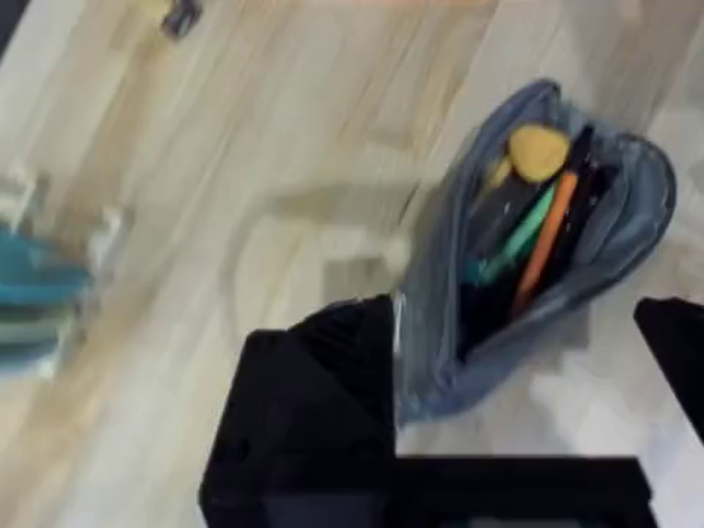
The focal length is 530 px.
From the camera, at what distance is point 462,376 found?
0.960ft

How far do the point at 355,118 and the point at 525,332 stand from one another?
0.20 meters

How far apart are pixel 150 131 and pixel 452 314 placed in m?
0.26

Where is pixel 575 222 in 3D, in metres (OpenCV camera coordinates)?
(0.147, -0.027, 0.340)

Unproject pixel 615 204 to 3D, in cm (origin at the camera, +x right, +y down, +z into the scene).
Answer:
(16.9, -3.8, 33.1)

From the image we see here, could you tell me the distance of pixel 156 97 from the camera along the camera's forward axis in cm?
40.3

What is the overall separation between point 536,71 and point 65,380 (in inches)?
16.01

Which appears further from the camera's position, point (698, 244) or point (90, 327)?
point (90, 327)

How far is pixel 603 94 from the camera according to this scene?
372 mm

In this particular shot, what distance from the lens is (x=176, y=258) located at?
0.40 m

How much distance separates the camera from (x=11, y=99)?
1.354ft

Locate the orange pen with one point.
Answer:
(543, 245)

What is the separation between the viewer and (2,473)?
406 mm

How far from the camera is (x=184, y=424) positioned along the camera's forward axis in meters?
0.39

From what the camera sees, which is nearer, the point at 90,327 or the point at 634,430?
the point at 634,430

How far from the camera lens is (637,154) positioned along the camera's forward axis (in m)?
0.32

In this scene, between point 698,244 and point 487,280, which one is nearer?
point 487,280

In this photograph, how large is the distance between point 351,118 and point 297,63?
56 millimetres
